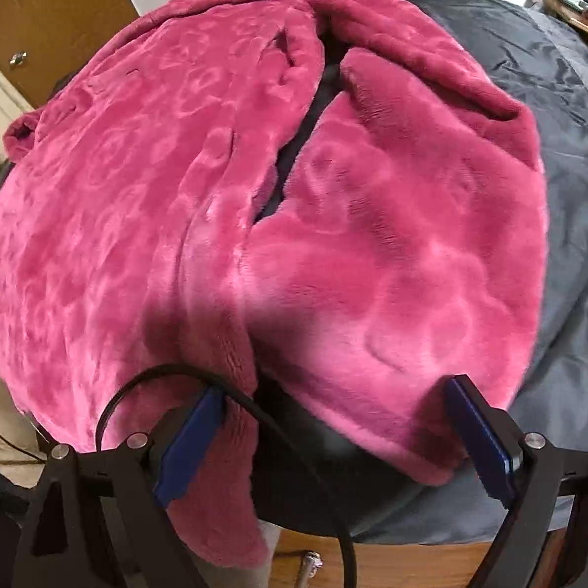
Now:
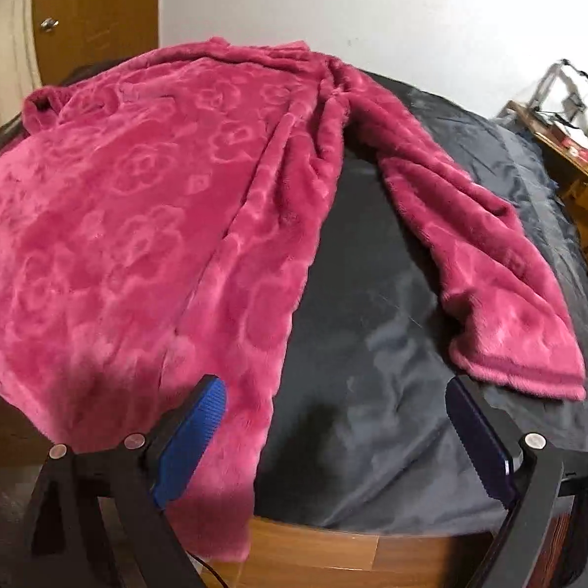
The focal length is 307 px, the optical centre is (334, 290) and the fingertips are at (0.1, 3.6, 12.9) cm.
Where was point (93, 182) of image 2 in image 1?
[69, 187]
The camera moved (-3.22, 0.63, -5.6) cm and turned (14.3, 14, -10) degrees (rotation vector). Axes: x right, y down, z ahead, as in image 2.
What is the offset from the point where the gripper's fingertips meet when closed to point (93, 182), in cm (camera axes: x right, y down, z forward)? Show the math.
In image 1: (69, 187)
Lens distortion: too large to triangulate
Estimated depth ~ 19.2 cm
Right of the camera ~ -21.0 cm
Down from the camera ~ -9.4 cm
Offset = (right, down, depth) - fingertips = (-21.0, -9.4, 19.2) - (0.1, 3.6, 12.9) = (-21.1, -13.0, 6.3) cm
Between the fingers? no
